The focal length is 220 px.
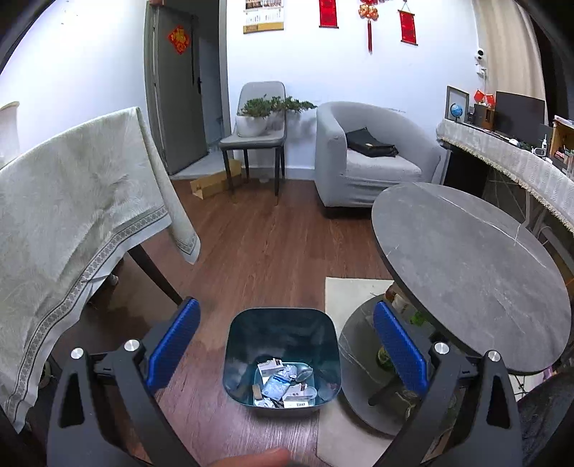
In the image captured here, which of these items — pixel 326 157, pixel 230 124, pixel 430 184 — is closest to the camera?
pixel 430 184

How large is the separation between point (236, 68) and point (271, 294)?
1.65m

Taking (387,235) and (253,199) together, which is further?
(253,199)

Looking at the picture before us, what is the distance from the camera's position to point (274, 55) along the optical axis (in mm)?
1232

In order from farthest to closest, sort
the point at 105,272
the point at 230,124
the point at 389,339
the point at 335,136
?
1. the point at 230,124
2. the point at 335,136
3. the point at 105,272
4. the point at 389,339

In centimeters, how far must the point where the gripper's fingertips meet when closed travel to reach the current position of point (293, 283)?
78.3

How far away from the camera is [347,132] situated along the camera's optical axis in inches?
53.89

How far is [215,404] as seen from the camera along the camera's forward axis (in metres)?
0.49

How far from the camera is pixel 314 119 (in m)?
1.51

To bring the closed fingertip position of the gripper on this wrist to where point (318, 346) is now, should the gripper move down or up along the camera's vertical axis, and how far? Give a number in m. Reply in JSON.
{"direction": "down", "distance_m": 0.250}

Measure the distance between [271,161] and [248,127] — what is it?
510 mm

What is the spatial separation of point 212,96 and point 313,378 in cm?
330.8

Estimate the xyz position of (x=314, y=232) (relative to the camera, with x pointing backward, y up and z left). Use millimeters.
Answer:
(-1184, 29, -160)

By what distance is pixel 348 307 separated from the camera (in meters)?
0.79

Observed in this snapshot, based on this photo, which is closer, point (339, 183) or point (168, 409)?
point (168, 409)

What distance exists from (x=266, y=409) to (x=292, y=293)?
0.55 metres

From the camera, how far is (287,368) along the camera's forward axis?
551 millimetres

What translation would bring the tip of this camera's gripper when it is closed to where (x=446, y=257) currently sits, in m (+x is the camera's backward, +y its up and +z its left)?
(-0.108, 0.009, -0.219)

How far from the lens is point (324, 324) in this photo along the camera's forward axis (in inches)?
18.17

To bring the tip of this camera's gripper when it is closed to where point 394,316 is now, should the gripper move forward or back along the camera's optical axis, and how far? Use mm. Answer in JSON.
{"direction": "back", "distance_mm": 39}

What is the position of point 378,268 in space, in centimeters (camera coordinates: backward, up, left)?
(-95.0, -13.9, -43.3)

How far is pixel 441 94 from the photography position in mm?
1141

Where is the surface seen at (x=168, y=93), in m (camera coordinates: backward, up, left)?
(-1.680, 1.494, 1.212)

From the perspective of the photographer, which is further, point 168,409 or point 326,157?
point 326,157

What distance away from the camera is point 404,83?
1.19 meters

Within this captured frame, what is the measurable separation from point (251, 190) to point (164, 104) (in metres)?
1.39

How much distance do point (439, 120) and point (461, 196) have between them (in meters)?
1.48
